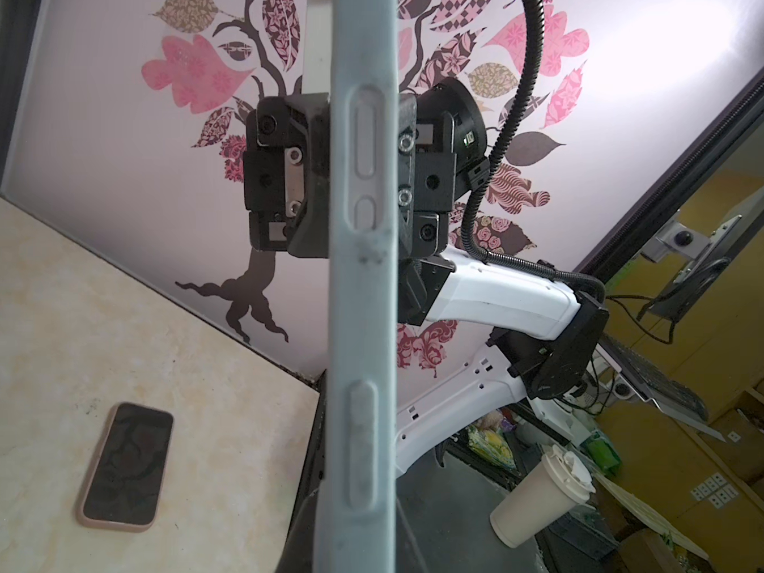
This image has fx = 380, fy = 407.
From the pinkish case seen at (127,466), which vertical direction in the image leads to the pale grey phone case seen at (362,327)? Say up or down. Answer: up
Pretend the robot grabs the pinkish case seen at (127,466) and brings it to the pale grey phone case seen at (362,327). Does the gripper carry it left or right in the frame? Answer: right
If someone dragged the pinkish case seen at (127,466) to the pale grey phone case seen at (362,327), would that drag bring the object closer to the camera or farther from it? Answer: closer
